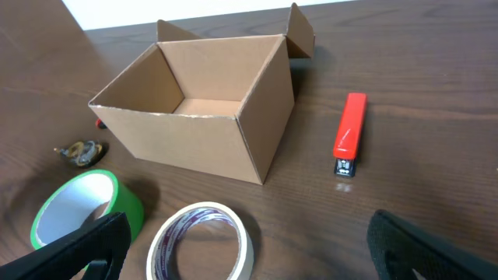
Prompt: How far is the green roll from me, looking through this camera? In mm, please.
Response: 292 millimeters

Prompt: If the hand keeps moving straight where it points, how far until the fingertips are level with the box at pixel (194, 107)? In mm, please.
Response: 309 millimeters

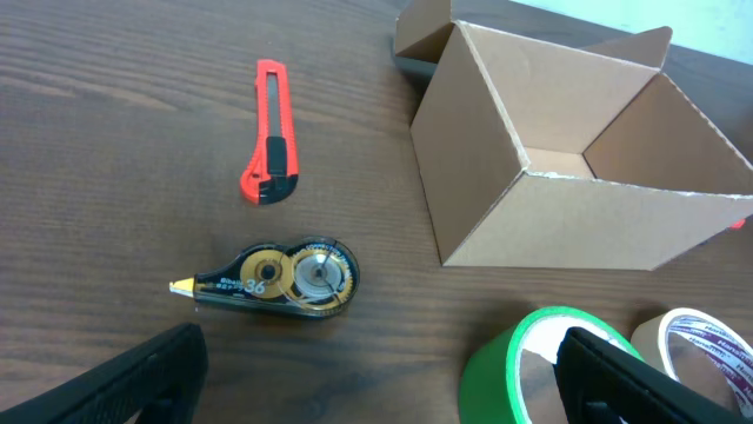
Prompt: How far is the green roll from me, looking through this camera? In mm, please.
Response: 180 millimeters

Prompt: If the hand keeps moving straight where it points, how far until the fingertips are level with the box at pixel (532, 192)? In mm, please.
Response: 116 millimeters

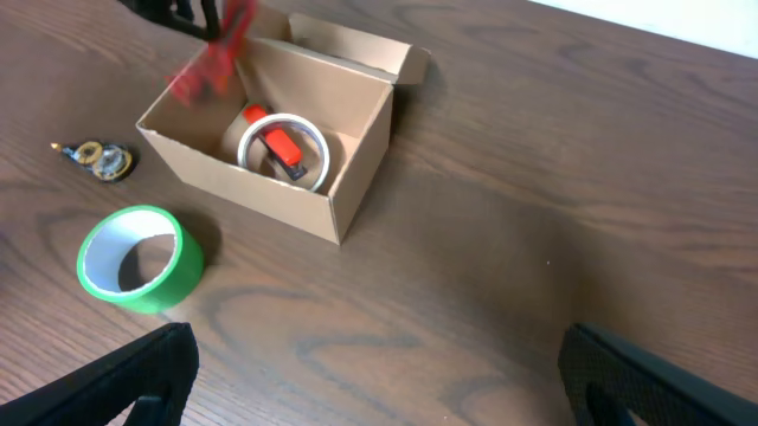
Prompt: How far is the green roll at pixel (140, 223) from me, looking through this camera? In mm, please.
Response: 368 millimeters

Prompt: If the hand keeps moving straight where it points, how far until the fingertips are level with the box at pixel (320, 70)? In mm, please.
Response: 335 millimeters

